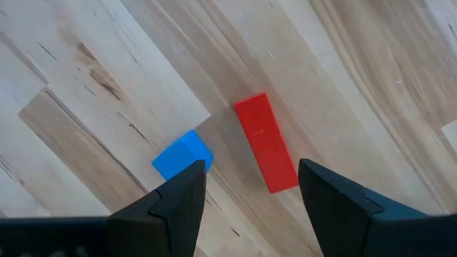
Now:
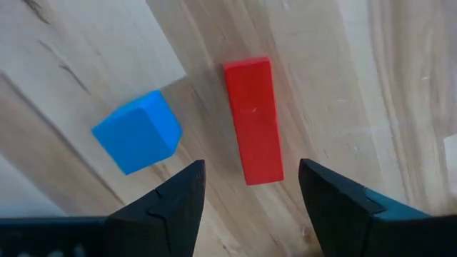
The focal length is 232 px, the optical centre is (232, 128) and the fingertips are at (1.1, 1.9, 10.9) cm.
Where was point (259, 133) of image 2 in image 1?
[270, 148]
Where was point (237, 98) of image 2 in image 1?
[247, 124]
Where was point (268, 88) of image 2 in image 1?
[268, 113]
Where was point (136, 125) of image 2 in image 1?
[180, 153]
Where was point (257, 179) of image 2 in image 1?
[277, 187]
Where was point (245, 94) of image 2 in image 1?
[253, 120]
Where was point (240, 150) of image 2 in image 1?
[259, 164]
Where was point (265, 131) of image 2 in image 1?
[274, 146]
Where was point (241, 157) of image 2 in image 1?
[261, 170]
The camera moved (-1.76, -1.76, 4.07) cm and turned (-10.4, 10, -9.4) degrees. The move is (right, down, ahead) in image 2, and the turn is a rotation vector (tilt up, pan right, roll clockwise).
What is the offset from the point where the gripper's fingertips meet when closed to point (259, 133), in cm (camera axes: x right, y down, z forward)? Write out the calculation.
Same point in image 1: (270, 148)
Lens distortion: small
Without the rotation = (270, 148) rotated by (10.4, -10, 9.4) degrees = (229, 108)
Shift in x = 229 − 259 = -30 px
Pixels from centre = 229 − 232 = -3 px
Depth = (focal length × move right − pixels from centre × move ahead) ÷ shift = (232 × (-1.76) − (-3) × 4.07) ÷ (-30) = (-408.32 − (-12.21)) ÷ (-30) = -396.11 ÷ (-30) = 13.2 cm
Right of the camera = (x − centre x) × depth ÷ focal length = (259 − 232) × 13.2 ÷ 232 = 1.5 cm
Down from the camera = (y − centre y) × depth ÷ focal length = (133 − 128) × 13.2 ÷ 232 = 0.3 cm
From the fingertips = (right, down, depth) − fingertips = (1.5, 0.3, 13.2) − (1.1, 1.9, 10.9) = (0.4, -1.6, 2.3) cm
If I closed now, would that point be between the fingertips? no
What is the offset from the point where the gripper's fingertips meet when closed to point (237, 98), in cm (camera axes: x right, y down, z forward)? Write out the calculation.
Same point in image 1: (247, 124)
Lens distortion: small
Without the rotation = (247, 124) rotated by (10.4, -10, 9.4) degrees = (210, 80)
Shift in x = 210 − 237 = -27 px
Pixels from centre = 210 − 232 = -22 px
Depth = (focal length × move right − pixels from centre × move ahead) ÷ shift = (232 × (-1.76) − (-22) × 4.07) ÷ (-27) = (-408.32 − (-89.54)) ÷ (-27) = -318.78 ÷ (-27) = 11.8 cm
Right of the camera = (x − centre x) × depth ÷ focal length = (237 − 232) × 11.8 ÷ 232 = 0.3 cm
Down from the camera = (y − centre y) × depth ÷ focal length = (98 − 128) × 11.8 ÷ 232 = -1.5 cm
From the fingertips = (right, down, depth) − fingertips = (0.3, -1.5, 11.8) − (1.1, 1.9, 10.9) = (-0.8, -3.4, 0.9) cm
If I closed now, would that point be between the fingertips? no
